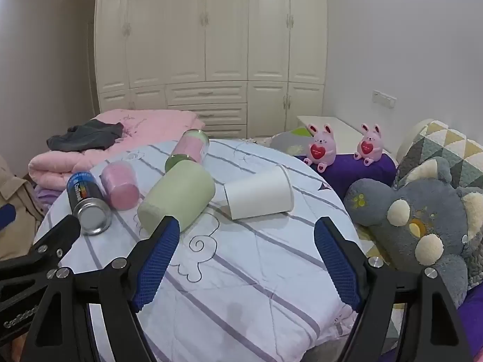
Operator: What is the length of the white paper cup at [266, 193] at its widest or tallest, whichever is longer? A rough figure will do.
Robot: 9 centimeters.
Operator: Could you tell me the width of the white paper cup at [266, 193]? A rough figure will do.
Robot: 6 centimeters.
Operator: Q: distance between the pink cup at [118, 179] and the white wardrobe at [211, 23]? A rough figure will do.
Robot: 190 centimeters.
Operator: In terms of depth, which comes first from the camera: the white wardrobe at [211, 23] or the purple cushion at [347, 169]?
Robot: The purple cushion.
